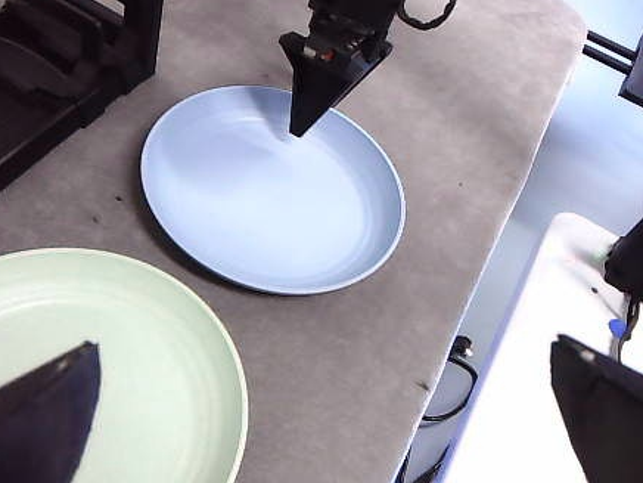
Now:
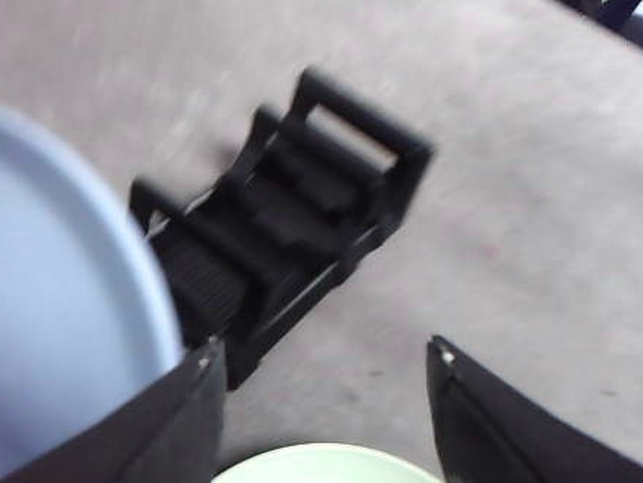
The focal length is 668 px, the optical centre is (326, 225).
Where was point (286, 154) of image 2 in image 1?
[25, 12]
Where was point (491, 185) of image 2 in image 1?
[245, 36]
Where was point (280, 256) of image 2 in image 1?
[22, 104]
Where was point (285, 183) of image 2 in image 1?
[25, 38]
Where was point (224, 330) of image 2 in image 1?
out of view
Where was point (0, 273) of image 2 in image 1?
out of view
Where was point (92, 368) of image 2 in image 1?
out of view
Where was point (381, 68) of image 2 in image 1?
out of view
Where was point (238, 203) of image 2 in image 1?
out of view
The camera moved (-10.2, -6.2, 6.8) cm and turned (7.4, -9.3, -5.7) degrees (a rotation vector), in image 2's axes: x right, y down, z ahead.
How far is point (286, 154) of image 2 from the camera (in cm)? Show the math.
In image 1: (25, 12)
Lens distortion: small
Corrected for the turn = (25, 12) rotated by (-7.4, 9.3, 5.7) degrees = (171, 91)
Disparity in x = 171 - 286 = -115 px
Pixels from centre = 171 - 326 = -155 px
Depth = (focal length * move right - pixels from centre * move ahead) / disparity = (668 * (-10.2) - (-155) * 6.8) / (-115) = (-6813.6 - (-1054)) / (-115) = -5759.6 / (-115) = 50.1 cm
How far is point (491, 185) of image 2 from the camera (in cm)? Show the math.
In image 1: (245, 36)
Lens distortion: small
Corrected for the turn = (245, 36) rotated by (-7.4, 9.3, 5.7) degrees = (369, 126)
Disparity in x = 369 - 491 = -122 px
Pixels from centre = 369 - 326 = 43 px
Depth = (focal length * move right - pixels from centre * move ahead) / disparity = (668 * (-10.2) - 43 * 6.8) / (-122) = (-6813.6 - 292.4) / (-122) = -7106 / (-122) = 58.2 cm
